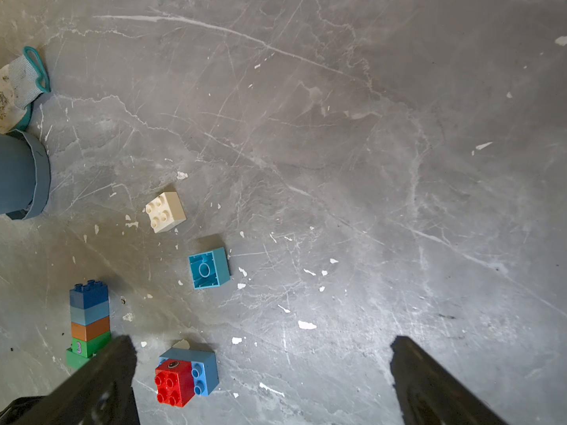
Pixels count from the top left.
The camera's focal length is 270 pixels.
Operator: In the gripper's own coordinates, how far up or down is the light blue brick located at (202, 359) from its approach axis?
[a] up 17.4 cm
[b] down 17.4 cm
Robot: [b]
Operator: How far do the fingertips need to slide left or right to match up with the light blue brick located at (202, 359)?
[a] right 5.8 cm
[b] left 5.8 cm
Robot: [b]
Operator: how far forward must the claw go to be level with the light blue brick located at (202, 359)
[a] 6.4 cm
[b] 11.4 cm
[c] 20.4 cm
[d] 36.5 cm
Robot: [b]
